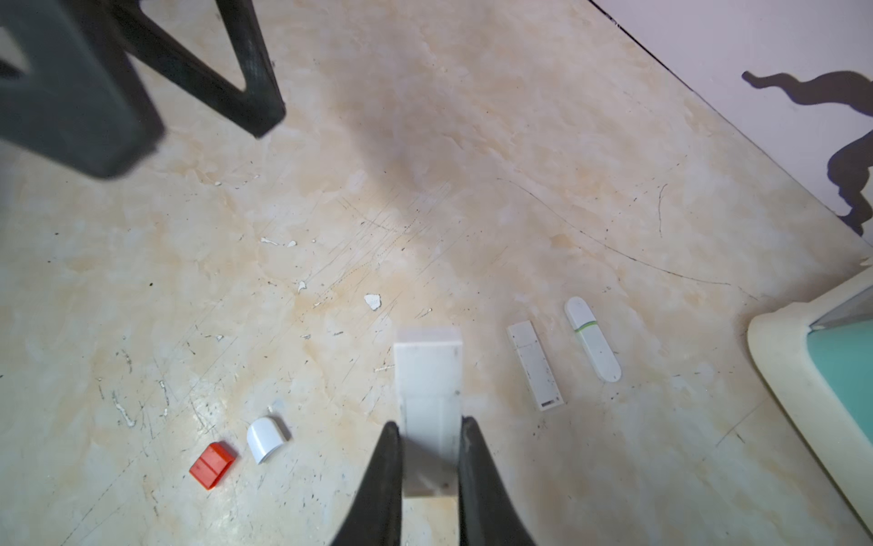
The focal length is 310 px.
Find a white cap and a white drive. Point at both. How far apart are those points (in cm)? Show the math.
White cap: at (266, 437), depth ≈ 18.7 cm
White drive: at (428, 365), depth ≈ 8.5 cm
Gap in the image plane ≈ 12.2 cm
Depth gap = 18.7 - 8.5 = 10.2 cm
Distance = sqrt(gap in the image plane^2 + depth gap^2) = sqrt(12.2^2 + 10.2^2) = 15.9 cm
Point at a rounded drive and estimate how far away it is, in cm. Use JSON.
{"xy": [593, 338], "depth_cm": 22.9}
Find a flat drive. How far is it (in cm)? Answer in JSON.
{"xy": [536, 371], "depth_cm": 21.5}
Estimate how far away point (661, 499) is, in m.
0.197
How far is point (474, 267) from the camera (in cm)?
25.1
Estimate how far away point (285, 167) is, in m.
0.274
